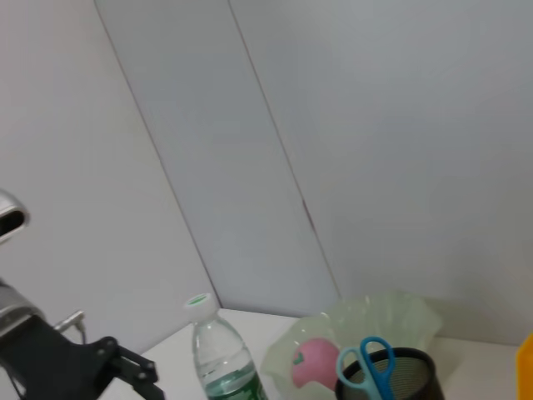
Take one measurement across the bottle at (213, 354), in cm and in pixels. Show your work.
Actual size ≈ 5.6 cm
Edge pixels: (194, 362), (244, 342)
Size in pixels = √((244 - 194)² + (362 - 342)²) = 54 px
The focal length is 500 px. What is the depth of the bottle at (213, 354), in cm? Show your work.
Distance from the camera = focal length · actual size / size in pixels = 500 · 5.6 / 54 = 51.9 cm
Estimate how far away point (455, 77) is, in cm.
49.1
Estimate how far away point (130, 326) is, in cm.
96.9
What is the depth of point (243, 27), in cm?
68.7
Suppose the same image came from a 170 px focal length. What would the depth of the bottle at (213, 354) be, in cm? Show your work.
Distance from the camera = focal length · actual size / size in pixels = 170 · 5.6 / 54 = 17.6 cm
